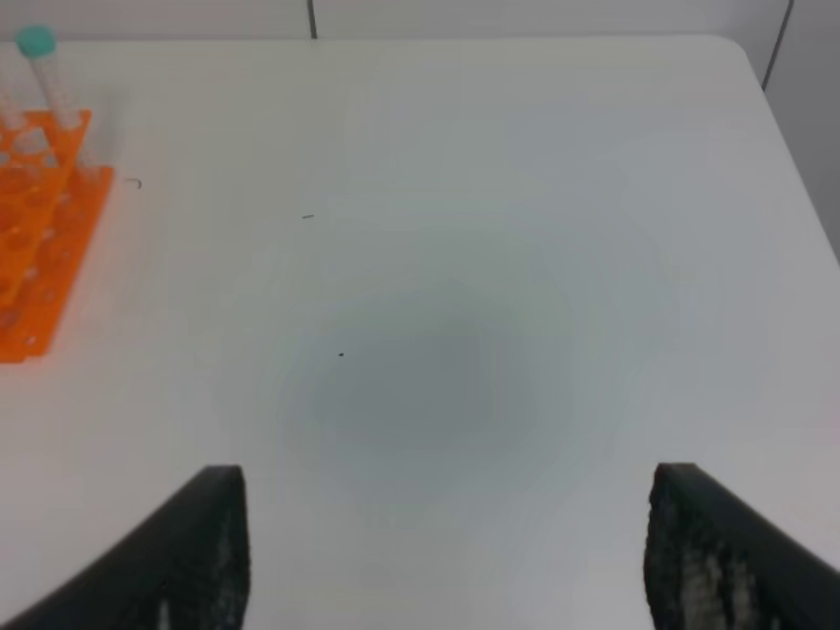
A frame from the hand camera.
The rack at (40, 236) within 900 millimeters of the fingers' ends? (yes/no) yes
